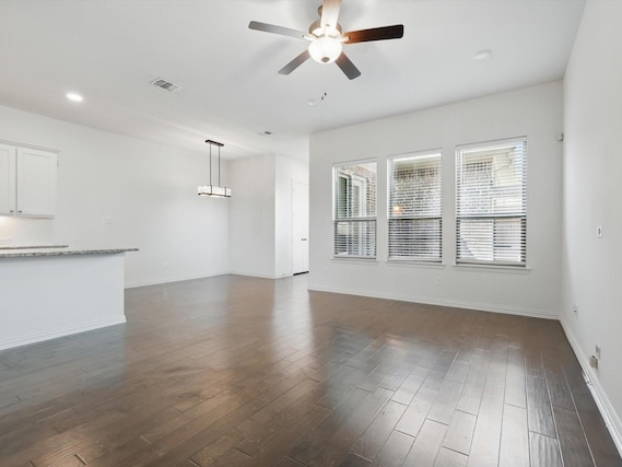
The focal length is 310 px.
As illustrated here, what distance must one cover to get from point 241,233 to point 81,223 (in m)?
3.52

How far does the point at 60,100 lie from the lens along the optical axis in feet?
15.5

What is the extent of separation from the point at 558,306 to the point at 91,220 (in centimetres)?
779

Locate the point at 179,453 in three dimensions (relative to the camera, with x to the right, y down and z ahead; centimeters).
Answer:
(-69, 116, 164)

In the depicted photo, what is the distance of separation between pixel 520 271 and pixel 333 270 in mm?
3013

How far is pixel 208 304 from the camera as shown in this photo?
500 cm

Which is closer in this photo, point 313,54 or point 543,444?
point 543,444

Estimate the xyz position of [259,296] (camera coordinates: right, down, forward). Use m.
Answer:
(-0.91, 1.13, 5.55)

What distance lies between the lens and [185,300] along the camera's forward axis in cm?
532

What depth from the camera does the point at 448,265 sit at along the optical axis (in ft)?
15.7

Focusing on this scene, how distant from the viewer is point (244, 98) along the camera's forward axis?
461cm

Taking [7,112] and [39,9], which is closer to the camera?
[39,9]

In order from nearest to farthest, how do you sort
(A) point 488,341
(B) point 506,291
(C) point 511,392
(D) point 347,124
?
1. (C) point 511,392
2. (A) point 488,341
3. (B) point 506,291
4. (D) point 347,124

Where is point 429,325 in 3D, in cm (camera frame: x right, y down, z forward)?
(148, 114, 382)

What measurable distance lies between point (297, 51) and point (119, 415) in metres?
3.61

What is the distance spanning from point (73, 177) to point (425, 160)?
6.28 meters

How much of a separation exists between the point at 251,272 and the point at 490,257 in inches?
223

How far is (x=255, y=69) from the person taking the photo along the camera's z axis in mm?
3770

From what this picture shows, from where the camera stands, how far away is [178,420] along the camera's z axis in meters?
1.93

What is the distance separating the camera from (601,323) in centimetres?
213

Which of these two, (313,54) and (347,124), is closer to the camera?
(313,54)

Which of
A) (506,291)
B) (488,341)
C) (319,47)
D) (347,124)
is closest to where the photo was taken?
(319,47)

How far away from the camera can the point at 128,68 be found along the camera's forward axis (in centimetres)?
376
